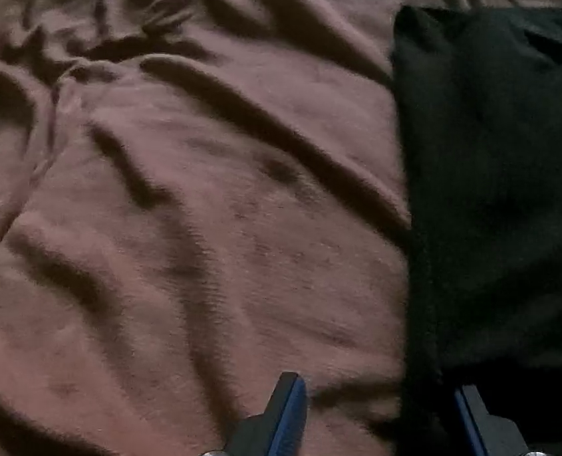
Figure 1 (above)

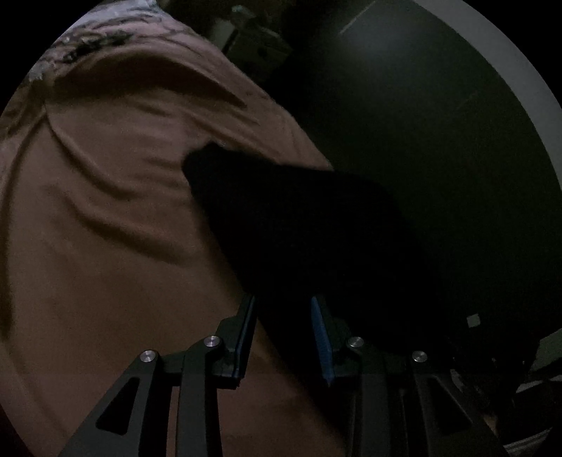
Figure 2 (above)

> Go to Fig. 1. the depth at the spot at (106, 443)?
approximately 10.5 cm
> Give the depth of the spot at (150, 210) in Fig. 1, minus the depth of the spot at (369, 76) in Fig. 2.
-55.7 cm
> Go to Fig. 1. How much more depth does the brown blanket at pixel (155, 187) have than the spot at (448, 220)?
approximately 3.6 cm
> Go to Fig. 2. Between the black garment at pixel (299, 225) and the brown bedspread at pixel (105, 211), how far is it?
approximately 17.0 cm
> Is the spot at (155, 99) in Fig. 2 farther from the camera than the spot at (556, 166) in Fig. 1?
yep
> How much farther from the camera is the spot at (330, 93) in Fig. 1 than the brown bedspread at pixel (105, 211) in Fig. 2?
8.8 cm
